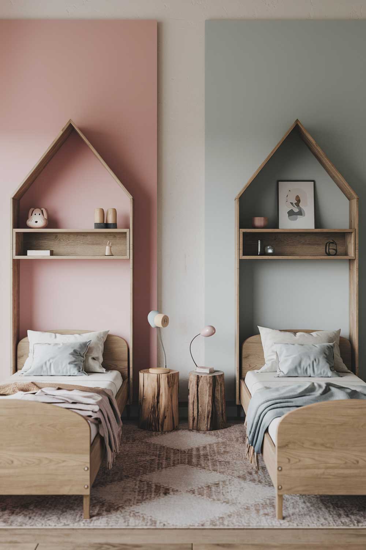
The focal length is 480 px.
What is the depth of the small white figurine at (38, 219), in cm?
400.4
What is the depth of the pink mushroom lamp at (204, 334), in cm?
388.5
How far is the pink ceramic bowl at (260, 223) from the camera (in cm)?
400.8
